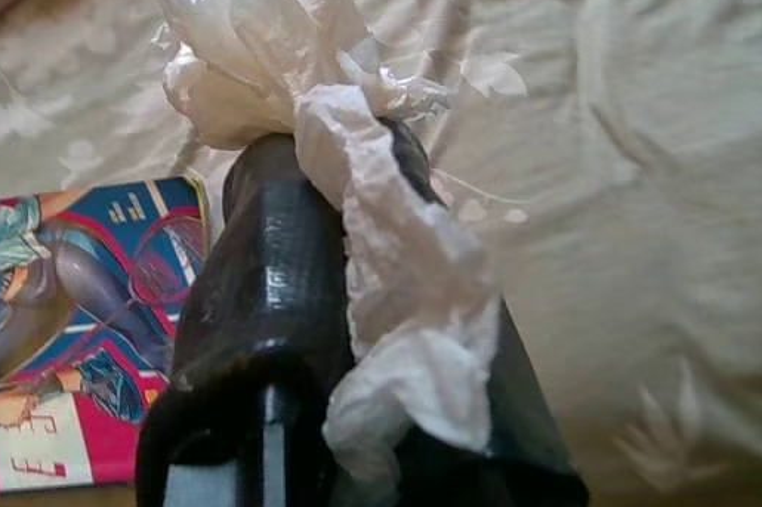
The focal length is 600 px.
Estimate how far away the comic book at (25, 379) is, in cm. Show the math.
True span ≈ 15.1 cm
Edges: (9, 198), (36, 488)
Apparent span = sqrt((36 - 9)^2 + (488 - 198)^2) = 291 px
Distance from the camera = focal length * true span / apparent span = 600 * 15.1 / 291 = 31.1 cm
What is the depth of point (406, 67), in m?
0.357
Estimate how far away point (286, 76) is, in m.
0.087
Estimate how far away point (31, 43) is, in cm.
38.4
